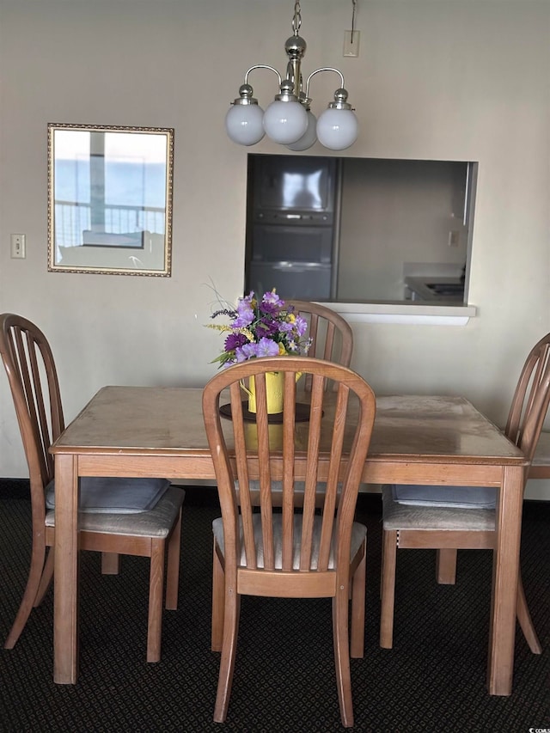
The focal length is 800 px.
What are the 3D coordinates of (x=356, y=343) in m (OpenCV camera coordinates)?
(0.36, -0.10, 3.59)

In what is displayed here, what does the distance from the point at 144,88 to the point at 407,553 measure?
2.22m

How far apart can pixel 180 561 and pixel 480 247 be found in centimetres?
184

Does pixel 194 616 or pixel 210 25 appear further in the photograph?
pixel 210 25

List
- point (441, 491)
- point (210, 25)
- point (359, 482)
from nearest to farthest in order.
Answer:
1. point (359, 482)
2. point (441, 491)
3. point (210, 25)

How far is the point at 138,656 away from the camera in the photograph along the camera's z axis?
7.84ft

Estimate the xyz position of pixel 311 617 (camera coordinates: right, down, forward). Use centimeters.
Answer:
(12, 83, 267)

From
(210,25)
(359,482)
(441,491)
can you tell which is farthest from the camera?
(210,25)

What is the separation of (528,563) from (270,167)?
129 inches

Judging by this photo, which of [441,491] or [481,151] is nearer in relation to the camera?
[441,491]

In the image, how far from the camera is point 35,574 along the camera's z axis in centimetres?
236

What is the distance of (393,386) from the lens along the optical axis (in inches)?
142

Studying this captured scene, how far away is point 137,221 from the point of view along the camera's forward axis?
11.5 ft

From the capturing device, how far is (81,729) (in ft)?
6.66

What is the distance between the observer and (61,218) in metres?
3.50

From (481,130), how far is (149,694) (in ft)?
8.42

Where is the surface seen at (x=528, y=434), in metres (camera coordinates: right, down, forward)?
(0.75, 0.20, 2.39)

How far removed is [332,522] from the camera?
2.01 meters

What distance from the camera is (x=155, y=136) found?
11.3ft

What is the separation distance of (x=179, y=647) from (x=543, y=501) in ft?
6.39

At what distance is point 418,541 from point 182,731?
834 mm

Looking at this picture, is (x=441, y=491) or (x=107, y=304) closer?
(x=441, y=491)

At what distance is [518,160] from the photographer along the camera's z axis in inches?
135
